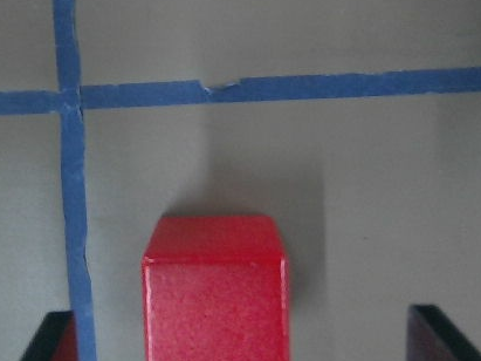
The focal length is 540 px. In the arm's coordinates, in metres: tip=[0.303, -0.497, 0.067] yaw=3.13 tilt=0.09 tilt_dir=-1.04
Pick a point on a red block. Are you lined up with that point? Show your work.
Red block: at (214, 270)
Where the gripper would land: (236, 291)
Error right in the picture ≈ -0.007 m
Error up in the picture ≈ 0.008 m
Picture right, in the arm's axes = (cos(yaw), sin(yaw)) = (cos(3.13), sin(3.13)) = (-1.000, 0.012)
Picture up, in the arm's axes = (-sin(yaw), cos(yaw)) = (-0.012, -1.000)
Move = error right × picture right + error up × picture up = -0.007 × (-1.000, 0.012) + 0.008 × (-0.012, -1.000) = (0.007, -0.008) m
Goal = tip + move = (0.303, -0.497) + (0.007, -0.008) = (0.310, -0.505) m
Length of the move = √(0.007² + (-0.008)²) = 0.011 m
Lined up (within 0.02 m)? 0.011 < 0.02, so yes
